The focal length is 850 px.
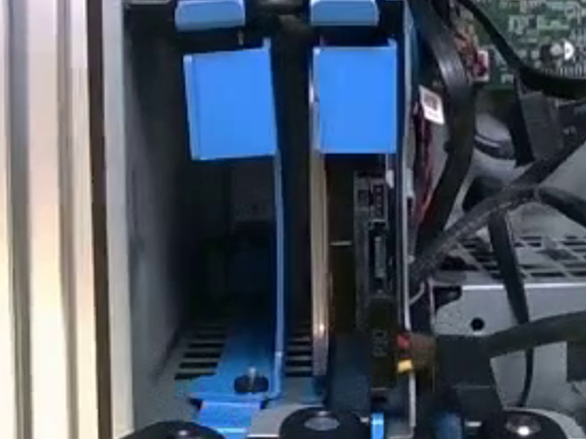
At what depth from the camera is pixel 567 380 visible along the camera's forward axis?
10.74 inches

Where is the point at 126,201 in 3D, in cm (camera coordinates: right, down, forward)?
(-3.8, -0.5, 19.8)

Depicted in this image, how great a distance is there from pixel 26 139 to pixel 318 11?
200 mm

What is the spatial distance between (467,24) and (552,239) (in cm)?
9.4

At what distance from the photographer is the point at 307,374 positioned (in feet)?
0.799

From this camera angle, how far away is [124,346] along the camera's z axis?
20.3 cm

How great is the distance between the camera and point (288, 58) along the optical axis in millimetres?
217

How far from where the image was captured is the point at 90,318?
368 millimetres

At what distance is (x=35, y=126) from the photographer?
356mm

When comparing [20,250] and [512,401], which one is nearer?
[512,401]

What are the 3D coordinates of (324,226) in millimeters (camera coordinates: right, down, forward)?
(8, 1, 215)

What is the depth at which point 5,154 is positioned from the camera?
35.8 centimetres

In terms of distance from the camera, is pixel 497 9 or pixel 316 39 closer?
pixel 316 39

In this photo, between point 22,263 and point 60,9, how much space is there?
10.8cm

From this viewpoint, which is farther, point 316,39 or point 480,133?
point 480,133

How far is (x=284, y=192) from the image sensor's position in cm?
24.0

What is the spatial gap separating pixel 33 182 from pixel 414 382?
0.685 feet

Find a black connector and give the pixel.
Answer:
[384, 350]
